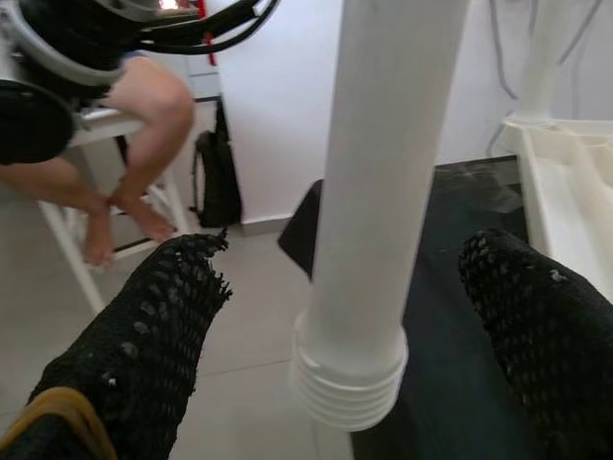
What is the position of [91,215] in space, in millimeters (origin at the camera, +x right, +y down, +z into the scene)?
(-503, -35, 929)

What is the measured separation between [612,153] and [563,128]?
8.1 centimetres

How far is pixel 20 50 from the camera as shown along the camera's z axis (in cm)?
22.3

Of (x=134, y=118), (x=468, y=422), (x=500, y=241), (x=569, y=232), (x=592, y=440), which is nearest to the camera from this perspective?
(x=592, y=440)

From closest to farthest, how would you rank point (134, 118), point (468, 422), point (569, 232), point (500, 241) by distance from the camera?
point (500, 241)
point (468, 422)
point (569, 232)
point (134, 118)

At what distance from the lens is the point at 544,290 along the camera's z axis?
0.246ft

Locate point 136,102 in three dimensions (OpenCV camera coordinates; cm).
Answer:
(-37.1, -27.8, 86.3)

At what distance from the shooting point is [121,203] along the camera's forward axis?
930 mm

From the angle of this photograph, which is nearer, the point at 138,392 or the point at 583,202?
the point at 138,392

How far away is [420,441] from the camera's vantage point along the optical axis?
0.693ft

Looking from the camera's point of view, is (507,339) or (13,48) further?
(13,48)

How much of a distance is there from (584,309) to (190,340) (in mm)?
71

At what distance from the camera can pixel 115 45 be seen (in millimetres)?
227

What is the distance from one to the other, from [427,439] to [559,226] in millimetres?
240

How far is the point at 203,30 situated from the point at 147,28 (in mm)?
31

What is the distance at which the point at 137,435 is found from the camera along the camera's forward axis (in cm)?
6.0

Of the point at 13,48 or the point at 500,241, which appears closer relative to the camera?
the point at 500,241

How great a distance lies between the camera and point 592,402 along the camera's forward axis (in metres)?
0.061

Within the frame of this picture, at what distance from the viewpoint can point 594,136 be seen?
0.474m

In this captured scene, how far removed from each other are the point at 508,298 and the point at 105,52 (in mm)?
246

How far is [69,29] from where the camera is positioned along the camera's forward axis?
21.4 cm

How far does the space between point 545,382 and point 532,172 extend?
1.422 ft

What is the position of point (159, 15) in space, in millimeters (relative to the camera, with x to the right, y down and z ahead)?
(-83, -121, 222)
